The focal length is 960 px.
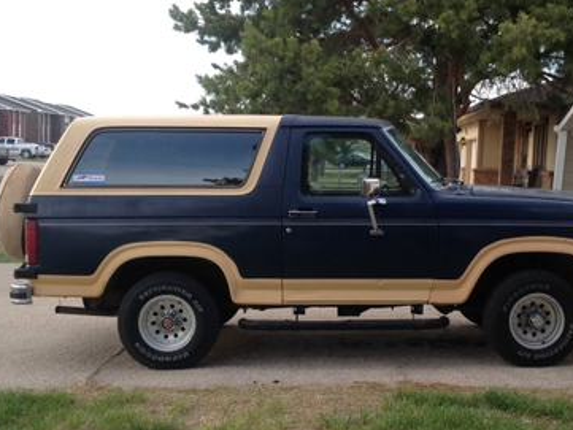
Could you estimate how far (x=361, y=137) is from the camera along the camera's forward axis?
779cm

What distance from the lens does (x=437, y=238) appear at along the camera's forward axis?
7.58m

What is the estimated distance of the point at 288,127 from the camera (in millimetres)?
7811

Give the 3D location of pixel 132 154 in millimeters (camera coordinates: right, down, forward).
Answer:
(-1220, -479, 7826)

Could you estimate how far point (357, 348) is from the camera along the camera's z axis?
8557 mm

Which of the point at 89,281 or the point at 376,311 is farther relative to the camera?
the point at 376,311

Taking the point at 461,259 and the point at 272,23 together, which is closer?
the point at 461,259

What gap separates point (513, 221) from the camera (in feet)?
24.8

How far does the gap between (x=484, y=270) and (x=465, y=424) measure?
2.24m

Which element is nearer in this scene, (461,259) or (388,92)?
(461,259)

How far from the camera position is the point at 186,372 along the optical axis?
7.69 metres

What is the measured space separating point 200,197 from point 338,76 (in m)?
11.8

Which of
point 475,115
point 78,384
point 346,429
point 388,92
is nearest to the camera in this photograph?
point 346,429

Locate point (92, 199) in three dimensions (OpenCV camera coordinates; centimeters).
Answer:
(-150, -12, 765)

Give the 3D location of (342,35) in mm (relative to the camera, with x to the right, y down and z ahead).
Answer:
(1228, -3940, 21288)

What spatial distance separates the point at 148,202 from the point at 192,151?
0.56 metres

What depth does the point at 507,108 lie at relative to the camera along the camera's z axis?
2083 cm

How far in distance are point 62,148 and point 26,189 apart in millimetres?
505

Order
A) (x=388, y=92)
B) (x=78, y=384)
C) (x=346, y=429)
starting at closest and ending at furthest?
(x=346, y=429) < (x=78, y=384) < (x=388, y=92)

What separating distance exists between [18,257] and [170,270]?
4.27 feet

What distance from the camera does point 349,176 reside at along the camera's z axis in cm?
778

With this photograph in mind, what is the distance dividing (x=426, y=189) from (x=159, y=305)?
2311 mm

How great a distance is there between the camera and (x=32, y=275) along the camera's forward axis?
7619 mm
